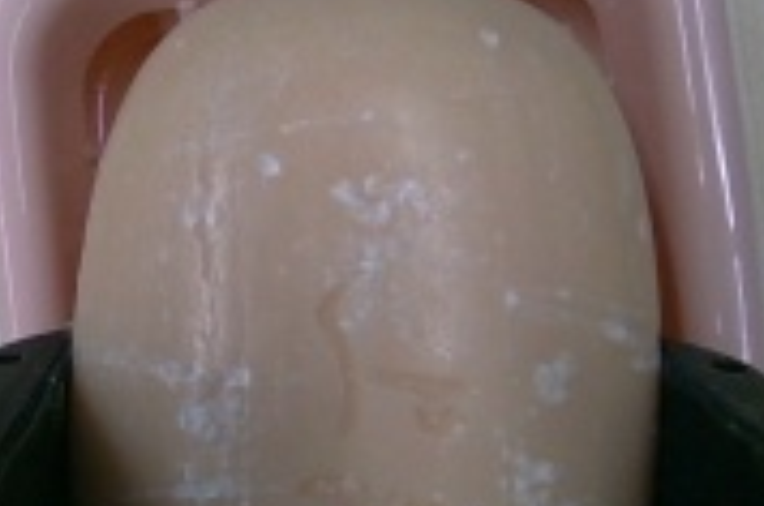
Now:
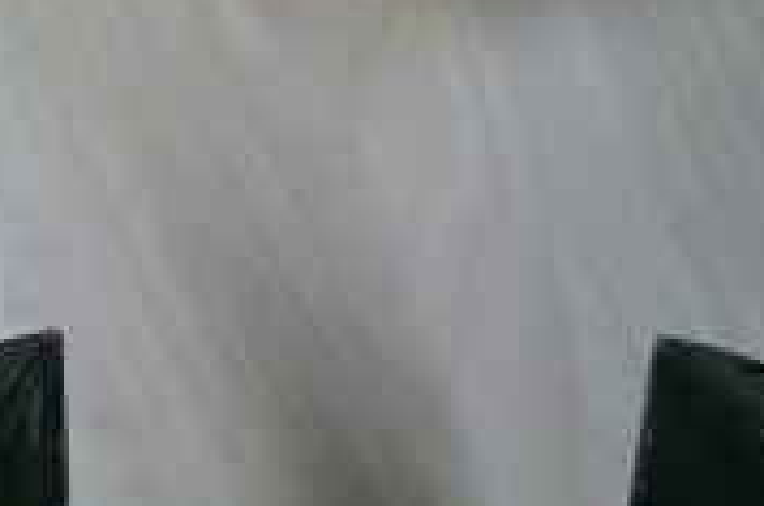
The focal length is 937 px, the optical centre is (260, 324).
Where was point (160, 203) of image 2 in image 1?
out of view
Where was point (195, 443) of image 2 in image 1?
out of view
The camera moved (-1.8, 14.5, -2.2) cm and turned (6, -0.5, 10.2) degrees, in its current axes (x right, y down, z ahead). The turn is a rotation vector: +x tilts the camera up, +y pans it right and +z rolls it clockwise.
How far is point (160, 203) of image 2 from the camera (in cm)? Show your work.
In image 1: out of view, so can't triangulate
Estimated depth ≈ 15.4 cm
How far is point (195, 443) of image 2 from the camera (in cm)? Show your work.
In image 1: out of view, so can't triangulate
Estimated depth ≈ 15.1 cm
